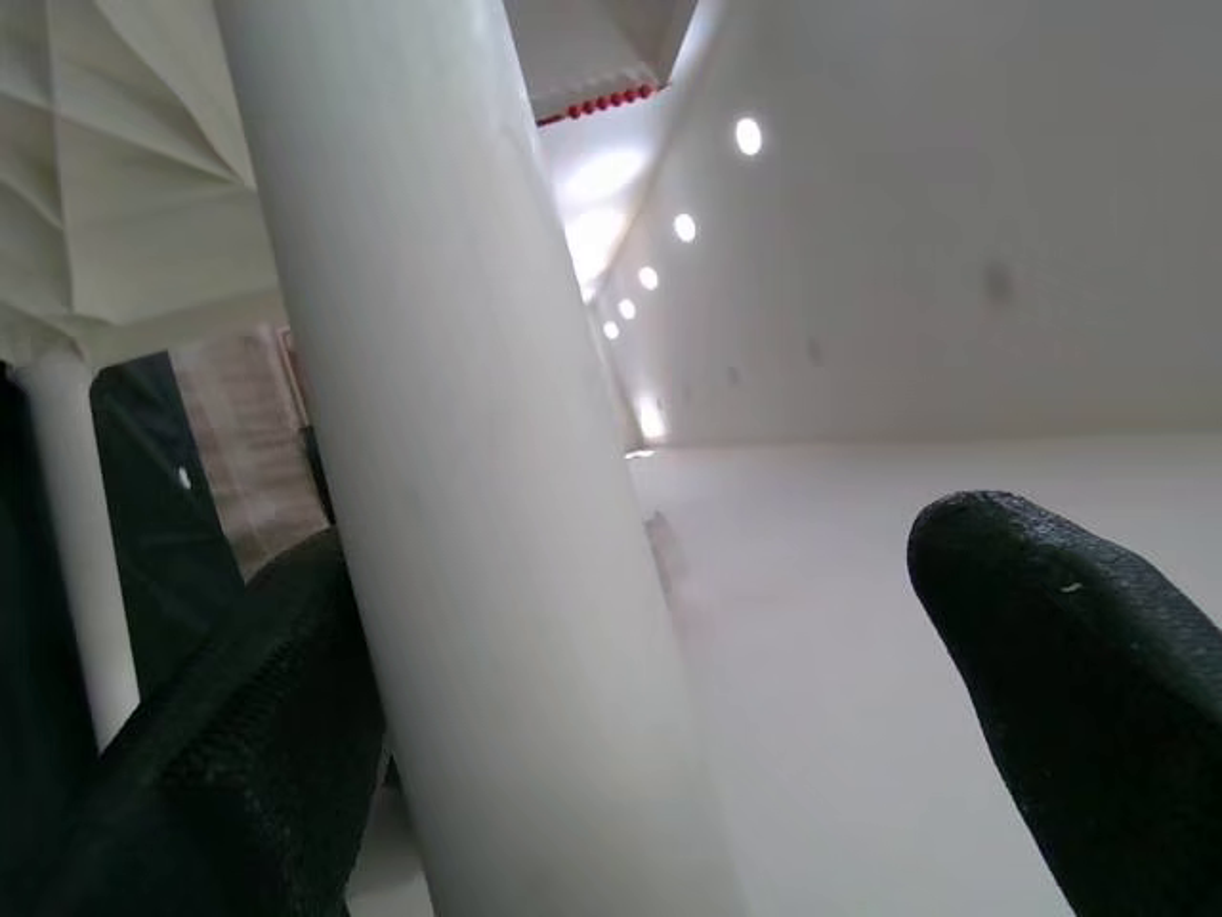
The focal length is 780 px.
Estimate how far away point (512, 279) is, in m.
0.068
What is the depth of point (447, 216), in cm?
6.6
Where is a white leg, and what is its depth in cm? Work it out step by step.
Position in the image: (506, 581)
Endpoints: (335, 494), (611, 424)
Span in pixels = sqrt((611 - 335)^2 + (494 - 424)^2) = 285 px
Actual span ≈ 2.6 cm
Distance = focal length * actual span / span in pixels = 780 * 2.6 / 285 = 7.1 cm
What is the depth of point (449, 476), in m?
0.066
